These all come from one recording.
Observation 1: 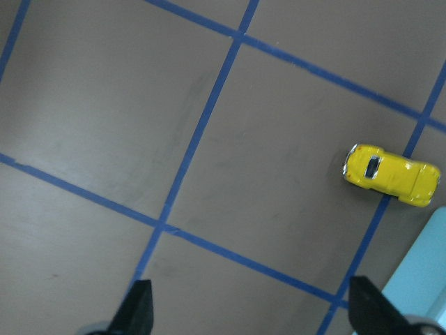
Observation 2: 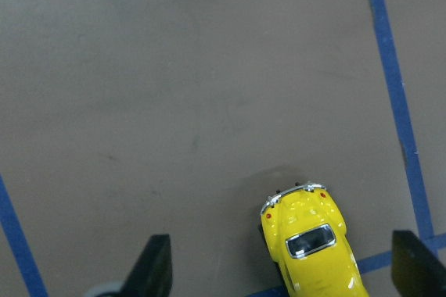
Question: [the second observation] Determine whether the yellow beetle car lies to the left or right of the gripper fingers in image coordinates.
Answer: right

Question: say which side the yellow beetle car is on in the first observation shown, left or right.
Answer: right

